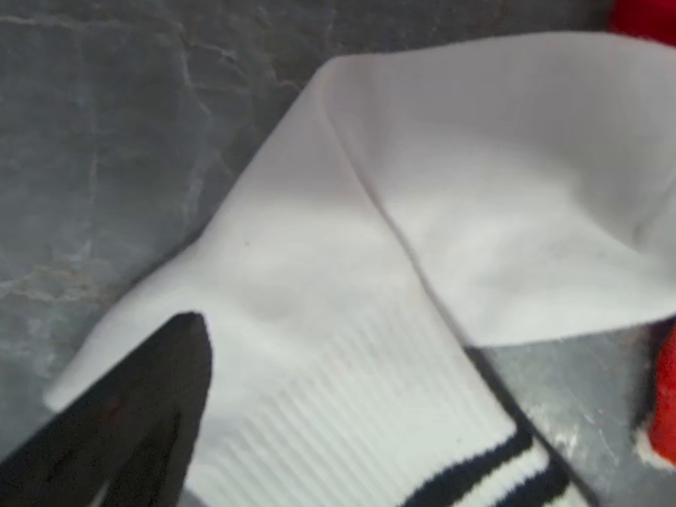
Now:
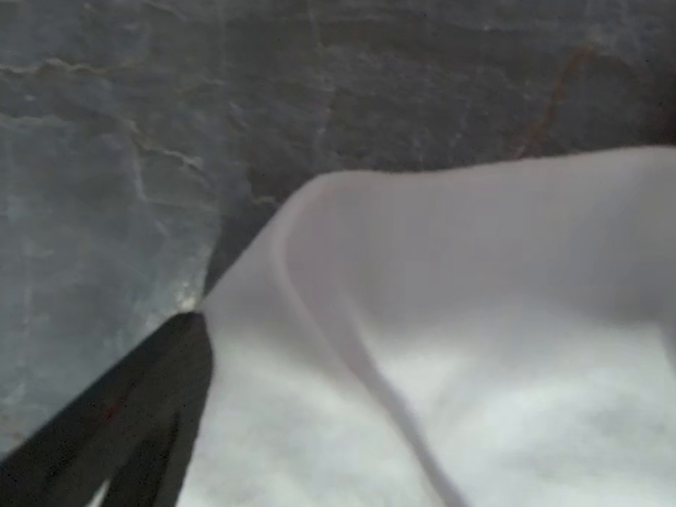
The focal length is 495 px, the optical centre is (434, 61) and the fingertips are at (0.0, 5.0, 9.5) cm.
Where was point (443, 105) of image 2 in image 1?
[422, 6]
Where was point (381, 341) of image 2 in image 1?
[385, 186]
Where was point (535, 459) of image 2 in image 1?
[504, 278]
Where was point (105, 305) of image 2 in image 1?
[159, 173]
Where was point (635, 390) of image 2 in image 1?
[578, 220]
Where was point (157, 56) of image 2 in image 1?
out of view
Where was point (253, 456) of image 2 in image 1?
[288, 282]
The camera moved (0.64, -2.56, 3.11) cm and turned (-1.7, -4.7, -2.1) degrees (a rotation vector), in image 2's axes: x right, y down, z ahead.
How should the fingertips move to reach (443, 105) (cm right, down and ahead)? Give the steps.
Same point in image 1: (422, 6)
Lens distortion: small
Corrected for the turn = (422, 6) rotated by (1.7, 4.7, 2.1) degrees = (465, -9)
Disparity in y = -9 − 105 = -114 px
Pixels from centre = -9 − 61 = -70 px
Depth = (focal length × move down − pixels from centre × move ahead) ÷ disparity = (495 × (-2.56) − (-70) × 3.11) ÷ (-114) = (-1267.2 − (-217.7)) ÷ (-114) = -1049.5 ÷ (-114) = 9.2 cm
Right of the camera = (x − centre x) × depth ÷ focal length = (443 − 434) × 9.2 ÷ 495 = 0.2 cm
Down from the camera = (y − centre y) × depth ÷ focal length = (105 − 61) × 9.2 ÷ 495 = 0.8 cm
From the fingertips = (right, down, depth) − fingertips = (0.2, 0.8, 9.2) − (0.0, 5.0, 9.5) = (0.2, -4.2, -0.3) cm
Between the fingers? no
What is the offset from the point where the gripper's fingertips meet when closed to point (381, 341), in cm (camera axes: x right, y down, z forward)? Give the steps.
Same point in image 1: (385, 186)
Lens distortion: small
Corrected for the turn = (385, 186) rotated by (1.7, 4.7, 2.1) degrees = (422, 169)
Disparity in y = 169 − 341 = -172 px
Pixels from centre = 169 − 61 = 108 px
Depth = (focal length × move down − pixels from centre × move ahead) ÷ disparity = (495 × (-2.56) − 108 × 3.11) ÷ (-172) = (-1267.2 − 335.88) ÷ (-172) = -1603.08 ÷ (-172) = 9.3 cm
Right of the camera ≈ -1.0 cm
Down from the camera ≈ 5.0 cm
From the fingertips = (right, down, depth) − fingertips = (-1.0, 5.0, 9.3) − (0.0, 5.0, 9.5) = (-1.0, 0.0, -0.2) cm
Between the fingers? yes
